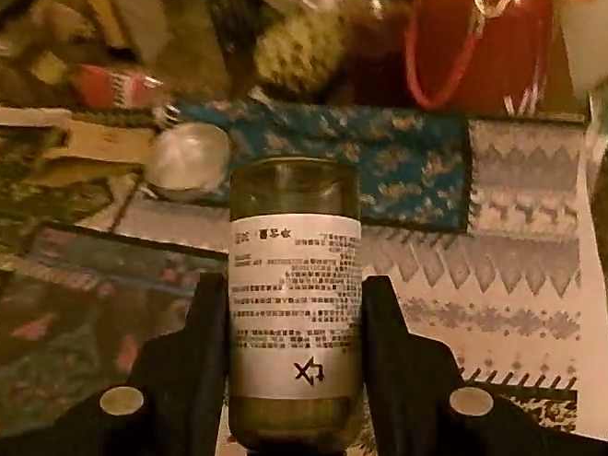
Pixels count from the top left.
After spinning the image half a turn, is the round metal tin located at x=189, y=157 on the left-hand side?
[1] no
[2] yes
-> 1
Drag the round metal tin located at x=189, y=157 horizontally toward the nearest side edge of the frame. Which of its sides is at the front, right or left?
[1] right
[2] left
-> 2
